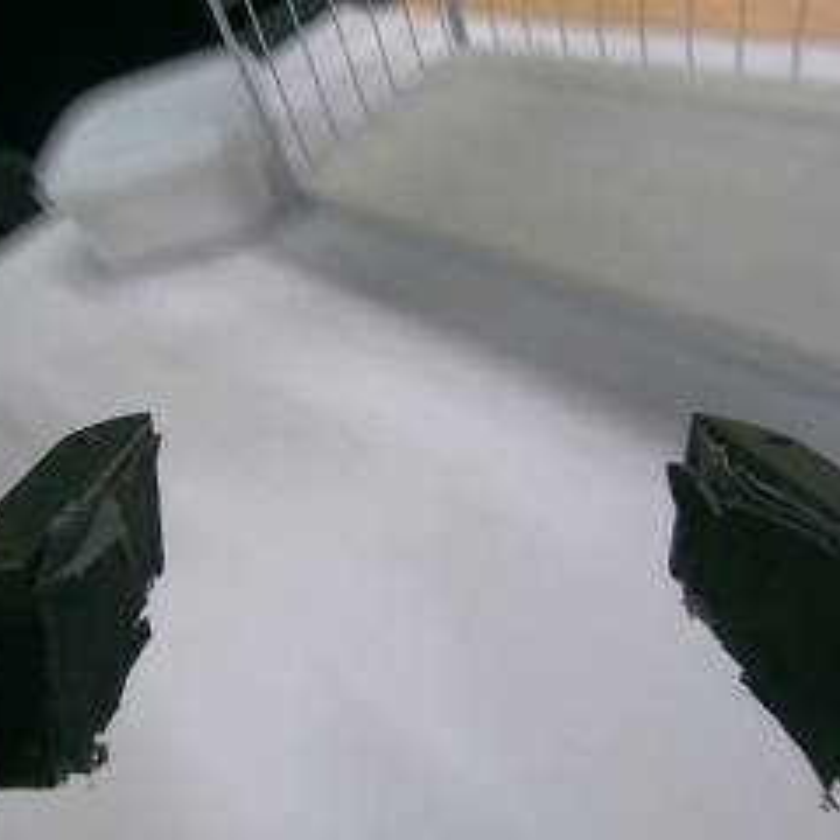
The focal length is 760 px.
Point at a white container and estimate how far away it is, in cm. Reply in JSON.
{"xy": [159, 169], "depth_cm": 39.3}
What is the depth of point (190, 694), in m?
0.255
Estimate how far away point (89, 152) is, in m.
0.432
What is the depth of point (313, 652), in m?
0.251
